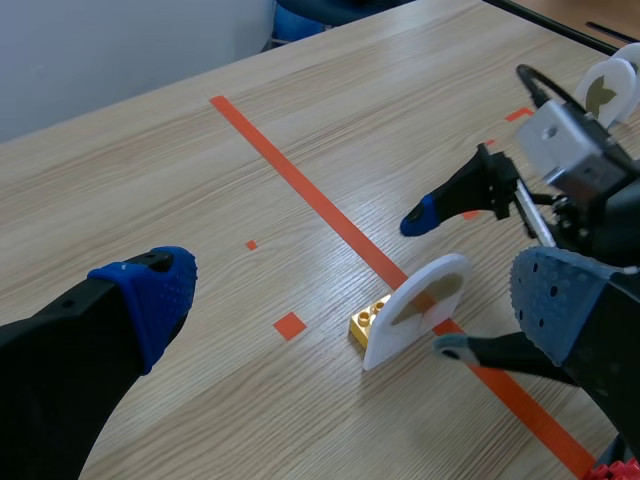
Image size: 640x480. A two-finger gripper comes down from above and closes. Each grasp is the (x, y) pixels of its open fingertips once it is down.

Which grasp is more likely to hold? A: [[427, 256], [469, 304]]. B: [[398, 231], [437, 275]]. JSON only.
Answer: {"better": "A", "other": "finger_hits_object"}

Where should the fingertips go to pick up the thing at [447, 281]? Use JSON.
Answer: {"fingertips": [[381, 270], [456, 321]]}

